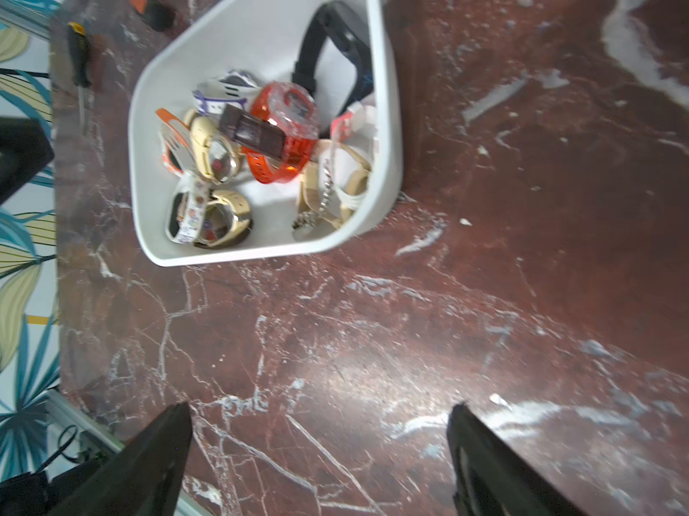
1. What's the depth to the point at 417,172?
0.20 meters
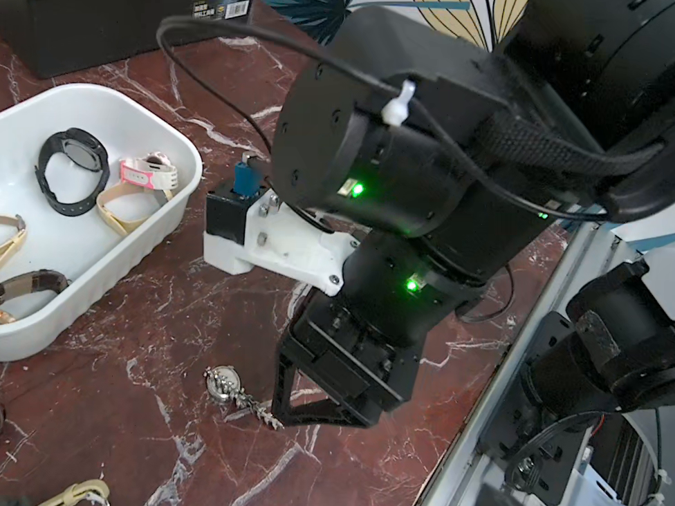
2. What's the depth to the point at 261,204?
0.26 meters
